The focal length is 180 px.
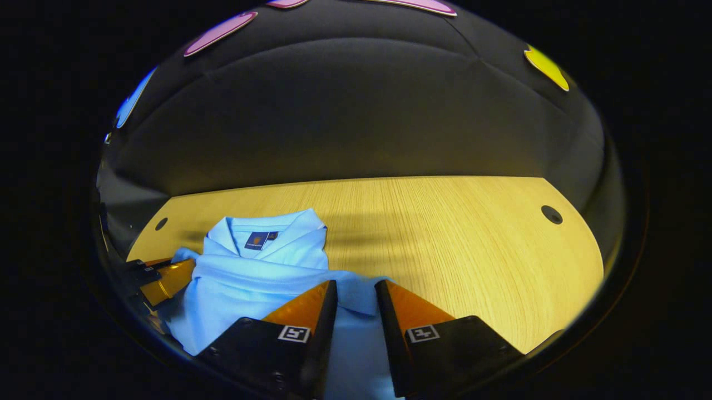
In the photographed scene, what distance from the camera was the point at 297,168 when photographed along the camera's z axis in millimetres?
260

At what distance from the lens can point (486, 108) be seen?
0.159 meters

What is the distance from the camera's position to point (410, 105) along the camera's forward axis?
175 mm

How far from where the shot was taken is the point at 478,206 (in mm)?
206

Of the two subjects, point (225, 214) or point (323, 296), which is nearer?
point (323, 296)

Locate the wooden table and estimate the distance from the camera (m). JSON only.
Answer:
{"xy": [473, 239], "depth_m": 0.166}

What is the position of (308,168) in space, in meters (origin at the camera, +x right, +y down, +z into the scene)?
(-0.074, -0.064, 0.261)

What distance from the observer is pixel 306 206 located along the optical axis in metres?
0.241

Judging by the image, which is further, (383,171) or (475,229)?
(383,171)

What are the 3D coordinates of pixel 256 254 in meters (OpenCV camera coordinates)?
(-0.115, 0.065, 0.175)

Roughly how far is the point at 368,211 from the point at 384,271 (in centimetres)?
9.2

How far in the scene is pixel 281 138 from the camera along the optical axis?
211mm

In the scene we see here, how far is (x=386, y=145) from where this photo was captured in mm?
227

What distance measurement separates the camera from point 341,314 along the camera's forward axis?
0.114 m

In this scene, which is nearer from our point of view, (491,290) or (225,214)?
(491,290)

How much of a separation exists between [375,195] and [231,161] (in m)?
0.244

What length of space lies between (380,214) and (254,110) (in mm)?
223

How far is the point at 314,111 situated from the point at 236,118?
110mm
